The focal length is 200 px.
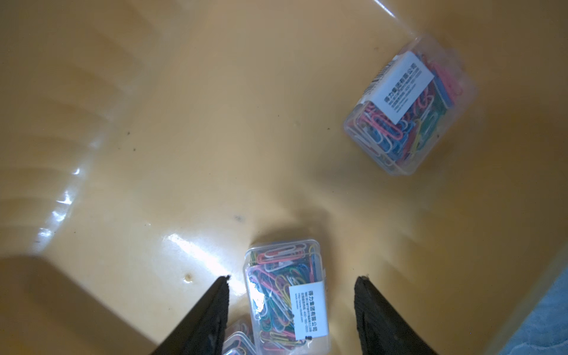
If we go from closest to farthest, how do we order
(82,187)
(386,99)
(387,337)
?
(387,337)
(386,99)
(82,187)

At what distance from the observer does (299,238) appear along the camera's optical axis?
0.481 ft

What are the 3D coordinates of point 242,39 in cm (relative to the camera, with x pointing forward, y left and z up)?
(13.4, 3.1, 8.5)

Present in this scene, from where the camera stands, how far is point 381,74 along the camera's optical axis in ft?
0.43

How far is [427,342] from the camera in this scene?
15.5 centimetres

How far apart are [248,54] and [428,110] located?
12.1 centimetres

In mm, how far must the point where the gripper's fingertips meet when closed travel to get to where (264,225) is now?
56

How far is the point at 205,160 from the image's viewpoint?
0.14 metres

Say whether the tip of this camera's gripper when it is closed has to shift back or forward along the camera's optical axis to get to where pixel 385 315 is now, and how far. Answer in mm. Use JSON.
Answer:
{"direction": "back", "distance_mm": 25}

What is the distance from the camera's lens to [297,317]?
12.5cm

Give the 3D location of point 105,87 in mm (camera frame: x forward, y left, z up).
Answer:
(134, 124, 55)

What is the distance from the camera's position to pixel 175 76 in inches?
5.30

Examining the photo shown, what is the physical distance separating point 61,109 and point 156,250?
0.355 ft

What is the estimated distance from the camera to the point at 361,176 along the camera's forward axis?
5.68 inches

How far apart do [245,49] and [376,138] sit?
101 mm

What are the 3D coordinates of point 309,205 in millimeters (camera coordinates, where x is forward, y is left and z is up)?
(145, -15, -20)

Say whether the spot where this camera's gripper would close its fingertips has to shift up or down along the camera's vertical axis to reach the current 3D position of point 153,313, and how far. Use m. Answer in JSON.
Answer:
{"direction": "down", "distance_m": 0.046}

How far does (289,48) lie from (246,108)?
0.05 meters

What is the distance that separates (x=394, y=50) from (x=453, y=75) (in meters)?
0.04

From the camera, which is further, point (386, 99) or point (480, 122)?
point (480, 122)

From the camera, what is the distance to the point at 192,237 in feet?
0.47

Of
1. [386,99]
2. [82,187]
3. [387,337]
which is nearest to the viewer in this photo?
[387,337]

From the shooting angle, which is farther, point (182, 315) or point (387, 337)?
point (182, 315)

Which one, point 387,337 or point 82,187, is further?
point 82,187

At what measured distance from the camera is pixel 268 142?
0.14m

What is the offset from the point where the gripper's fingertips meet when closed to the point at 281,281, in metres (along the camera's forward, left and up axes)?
(0.030, 0.005, -0.011)
